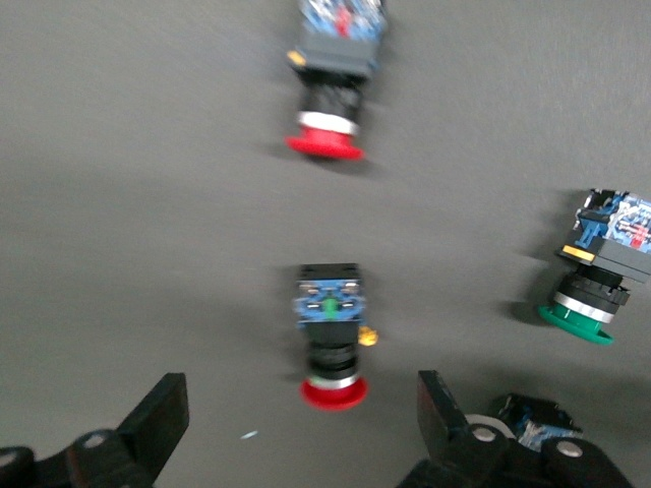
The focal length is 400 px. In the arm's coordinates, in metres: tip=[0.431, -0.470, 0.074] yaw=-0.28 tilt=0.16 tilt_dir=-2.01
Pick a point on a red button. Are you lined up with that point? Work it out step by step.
Red button: pixel (331, 341)
Where the gripper would land: (311, 343)
Offset right in the picture: about 0.011 m
Offset up in the picture: about 0.002 m
Picture right, in the arm's axes = (cos(yaw), sin(yaw)) = (cos(-0.28), sin(-0.28)) = (0.961, -0.276)
Picture up, in the arm's axes = (-sin(yaw), cos(yaw)) = (0.276, 0.961)
Move = offset right * picture right + offset up * picture up = 0.011 * (0.961, -0.276) + 0.002 * (0.276, 0.961) = (0.011, -0.001) m
Goal = tip + move = (0.431, -0.470) + (0.011, -0.001) = (0.442, -0.471) m
Distance to move = sqrt(0.011^2 + (-0.001)^2) = 0.011 m
Lined up (within 0.02 m)? 0.011 < 0.02, so yes
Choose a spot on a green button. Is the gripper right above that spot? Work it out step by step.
Green button: pixel (595, 273)
Where the gripper would land: (311, 343)
Offset right in the picture: about 0.150 m
Offset up in the picture: about 0.034 m
Picture right, in the arm's axes = (cos(yaw), sin(yaw)) = (cos(-0.28), sin(-0.28)) = (0.961, -0.276)
Picture up, in the arm's axes = (-sin(yaw), cos(yaw)) = (0.276, 0.961)
Move = offset right * picture right + offset up * picture up = 0.150 * (0.961, -0.276) + 0.034 * (0.276, 0.961) = (0.154, -0.009) m
Goal = tip + move = (0.431, -0.470) + (0.154, -0.009) = (0.585, -0.479) m
Distance to move = sqrt(0.154^2 + (-0.009)^2) = 0.154 m
Lined up (within 0.02 m)? 0.154 >= 0.02, so no
